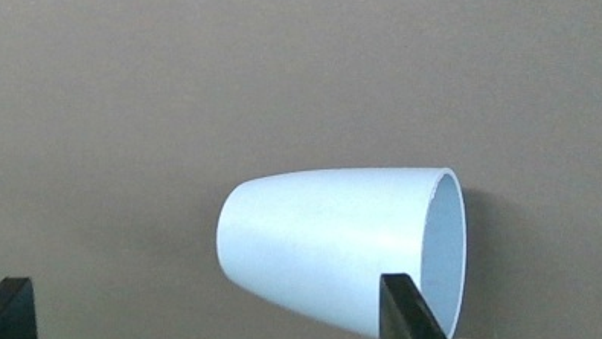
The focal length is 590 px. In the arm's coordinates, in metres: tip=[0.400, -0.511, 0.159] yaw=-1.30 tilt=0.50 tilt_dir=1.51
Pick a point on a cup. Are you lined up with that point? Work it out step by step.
Cup: pixel (308, 240)
Going straight down, the gripper lands at: (330, 250)
Gap right in the picture: about -0.011 m
Gap up in the picture: about 0.003 m
Picture right, in the arm's axes = (cos(yaw), sin(yaw)) = (cos(-1.30), sin(-1.30)) = (0.267, -0.964)
Picture up, in the arm's axes = (-sin(yaw), cos(yaw)) = (0.964, 0.267)
Move = gap right * picture right + gap up * picture up = -0.011 * (0.267, -0.964) + 0.003 * (0.964, 0.267) = (0.000, 0.011) m
New position = tip + move = (0.400, -0.511) + (0.000, 0.011) = (0.400, -0.500) m
Distance to move = sqrt(0.000^2 + 0.011^2) = 0.011 m
Lined up (within 0.02 m)? 0.011 < 0.02, so yes
